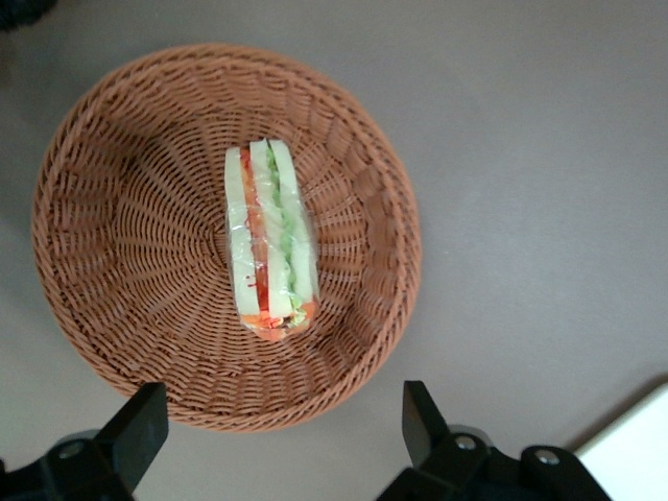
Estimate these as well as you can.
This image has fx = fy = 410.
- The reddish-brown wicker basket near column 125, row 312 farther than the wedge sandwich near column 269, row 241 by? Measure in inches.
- 4.1 in
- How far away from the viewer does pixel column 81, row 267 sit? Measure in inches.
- 12.9 in
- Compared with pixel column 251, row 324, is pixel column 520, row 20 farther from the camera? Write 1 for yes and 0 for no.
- 1
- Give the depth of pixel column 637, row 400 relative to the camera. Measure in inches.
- 14.5 in
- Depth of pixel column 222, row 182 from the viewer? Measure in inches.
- 13.0 in
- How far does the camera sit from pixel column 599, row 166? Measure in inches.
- 13.0 in
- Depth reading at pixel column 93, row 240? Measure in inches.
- 13.1 in
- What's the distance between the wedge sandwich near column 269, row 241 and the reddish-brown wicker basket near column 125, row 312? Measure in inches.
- 7.3 in
